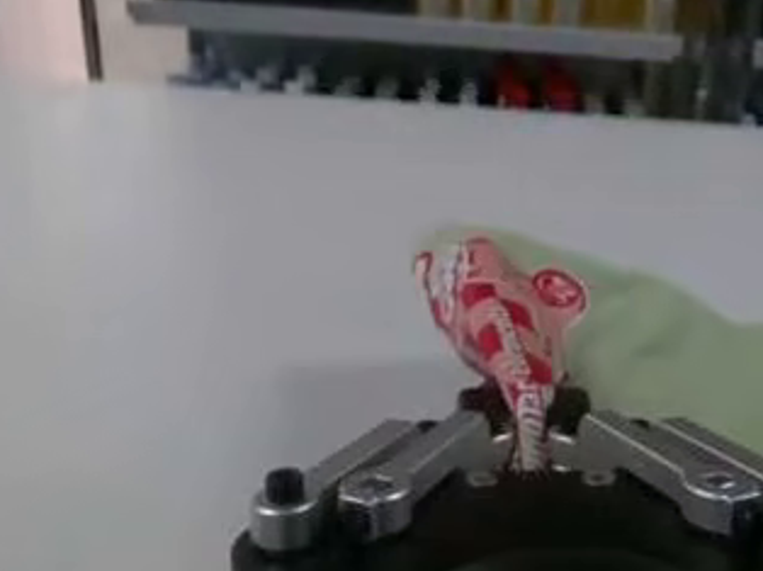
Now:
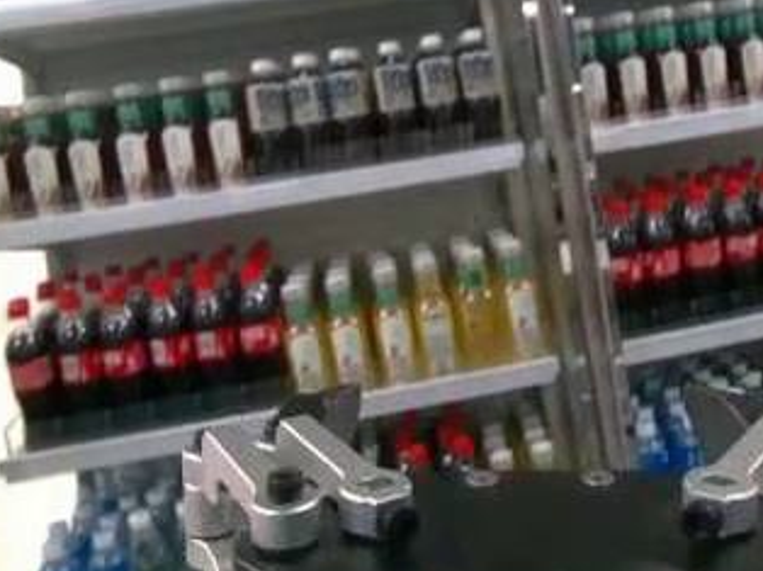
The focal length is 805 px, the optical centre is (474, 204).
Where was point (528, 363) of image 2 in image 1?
[651, 36]
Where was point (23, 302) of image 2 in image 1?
out of view
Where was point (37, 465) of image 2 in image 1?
[164, 12]
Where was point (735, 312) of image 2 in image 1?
out of view
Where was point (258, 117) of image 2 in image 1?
out of view
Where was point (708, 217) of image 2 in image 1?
out of view
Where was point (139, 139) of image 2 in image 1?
out of view
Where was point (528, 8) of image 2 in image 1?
out of view
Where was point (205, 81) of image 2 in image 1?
out of view
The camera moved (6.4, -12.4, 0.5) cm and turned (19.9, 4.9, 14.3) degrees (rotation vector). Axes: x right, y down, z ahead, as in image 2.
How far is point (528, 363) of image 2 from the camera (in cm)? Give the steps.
Same point in image 1: (651, 36)
Lens distortion: small
With the camera's turn undone = (651, 36) rotated by (-19.9, -4.9, -14.3) degrees = (567, 287)
Disparity in y = 287 - 363 = -76 px
Pixels from centre = 287 - 204 = 83 px
Depth = (focal length * move down - pixels from centre * move ahead) / disparity = (805 * (-12.4) - 83 * 0.5) / (-76) = (-9982 - 41.5) / (-76) = -10023.5 / (-76) = 131.9 cm
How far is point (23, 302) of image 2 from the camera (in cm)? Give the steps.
Same point in image 1: out of view, so can't triangulate
Depth by eye ~ 126.9 cm
